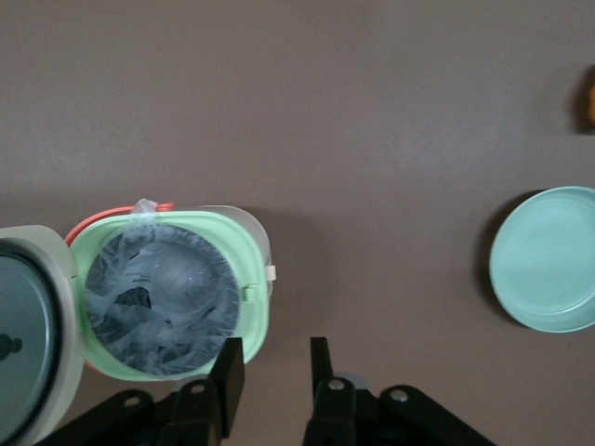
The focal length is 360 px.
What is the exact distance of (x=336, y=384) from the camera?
0.350 ft

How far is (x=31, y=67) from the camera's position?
18.20 inches

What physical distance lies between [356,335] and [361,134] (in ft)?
0.92

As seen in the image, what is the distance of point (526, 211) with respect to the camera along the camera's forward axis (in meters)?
0.47

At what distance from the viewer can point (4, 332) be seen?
26.3 cm

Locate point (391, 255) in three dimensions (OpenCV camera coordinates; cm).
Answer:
(12.5, 4.4, 49.5)

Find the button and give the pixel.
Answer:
(271, 273)

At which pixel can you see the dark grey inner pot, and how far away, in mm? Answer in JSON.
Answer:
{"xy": [160, 298], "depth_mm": 312}

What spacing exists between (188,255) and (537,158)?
18.38 inches

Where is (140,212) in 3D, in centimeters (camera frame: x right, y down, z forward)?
(-14.5, -1.0, 32.2)

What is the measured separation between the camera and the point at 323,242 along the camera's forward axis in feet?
1.62

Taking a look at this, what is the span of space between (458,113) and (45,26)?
0.55 meters

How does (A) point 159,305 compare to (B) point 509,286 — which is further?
(B) point 509,286

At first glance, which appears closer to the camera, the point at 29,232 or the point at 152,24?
the point at 29,232

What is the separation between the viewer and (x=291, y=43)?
46.2 cm

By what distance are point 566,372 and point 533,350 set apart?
6.1cm

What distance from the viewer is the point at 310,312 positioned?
0.50 metres

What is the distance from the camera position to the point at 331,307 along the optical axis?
503mm
